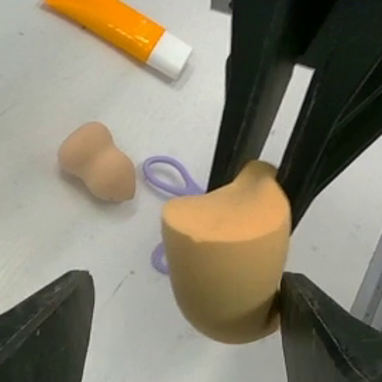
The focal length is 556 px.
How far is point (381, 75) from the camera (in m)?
0.153
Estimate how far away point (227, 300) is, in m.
0.134
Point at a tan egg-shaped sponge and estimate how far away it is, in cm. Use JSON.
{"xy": [226, 252], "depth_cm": 12.7}
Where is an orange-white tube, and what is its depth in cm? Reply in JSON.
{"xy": [116, 20], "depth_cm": 42.3}
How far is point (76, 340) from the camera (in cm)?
13.4
